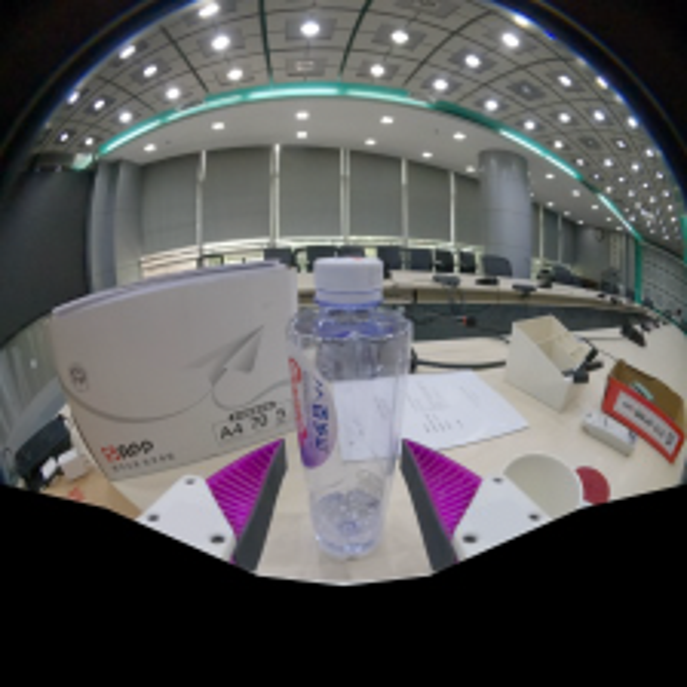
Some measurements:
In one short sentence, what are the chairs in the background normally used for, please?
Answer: They are normally used for sitting on.
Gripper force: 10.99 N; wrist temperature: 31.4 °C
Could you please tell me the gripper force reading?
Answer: 10.99 N
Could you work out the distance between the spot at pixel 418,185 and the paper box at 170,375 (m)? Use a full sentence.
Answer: Measured point to point, the spot at pixel 418,185 and the paper box at 170,375 are 6.08 metres apart.
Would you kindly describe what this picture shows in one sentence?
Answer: A fisheye view shows a clear plastic bottle with a white cap between two purple-and-black gripper fingers on a table, with boxes and papers nearby in a large meeting room.
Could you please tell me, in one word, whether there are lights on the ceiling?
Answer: Yes
